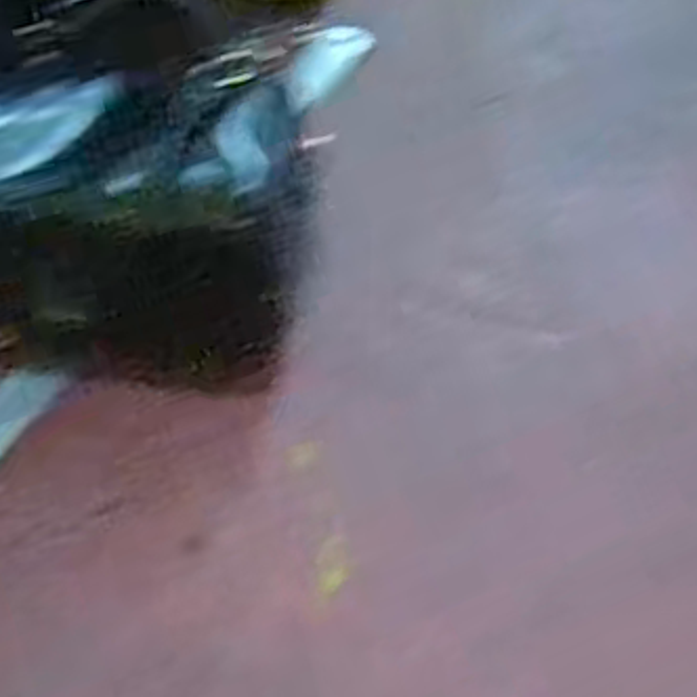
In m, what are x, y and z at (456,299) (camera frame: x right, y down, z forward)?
(0.066, -0.030, 0.731)

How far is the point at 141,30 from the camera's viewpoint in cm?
70.5

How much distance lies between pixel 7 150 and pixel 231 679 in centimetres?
28.3

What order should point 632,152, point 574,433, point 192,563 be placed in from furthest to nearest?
point 632,152
point 574,433
point 192,563

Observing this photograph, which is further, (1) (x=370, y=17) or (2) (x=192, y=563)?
(1) (x=370, y=17)

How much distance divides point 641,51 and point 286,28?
0.801ft

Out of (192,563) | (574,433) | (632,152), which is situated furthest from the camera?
(632,152)

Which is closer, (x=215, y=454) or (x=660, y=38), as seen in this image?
(x=215, y=454)

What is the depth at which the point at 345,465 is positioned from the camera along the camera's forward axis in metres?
0.657

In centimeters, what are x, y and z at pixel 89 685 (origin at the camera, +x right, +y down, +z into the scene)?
(-11.5, 15.0, 56.8)

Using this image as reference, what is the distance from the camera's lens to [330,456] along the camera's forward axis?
25.76 inches

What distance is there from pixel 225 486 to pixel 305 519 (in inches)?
1.80

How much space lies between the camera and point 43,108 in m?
0.642

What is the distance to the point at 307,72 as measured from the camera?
794mm

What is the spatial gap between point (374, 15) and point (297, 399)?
0.345m

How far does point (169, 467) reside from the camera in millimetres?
617

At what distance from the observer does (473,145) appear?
786mm

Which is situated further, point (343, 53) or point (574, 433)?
point (343, 53)

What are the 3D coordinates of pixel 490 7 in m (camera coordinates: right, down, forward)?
(0.103, -0.248, 0.858)

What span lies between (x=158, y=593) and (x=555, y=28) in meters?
0.484

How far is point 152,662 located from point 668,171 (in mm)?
447

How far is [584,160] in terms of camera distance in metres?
0.786

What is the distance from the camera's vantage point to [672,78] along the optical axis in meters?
0.798
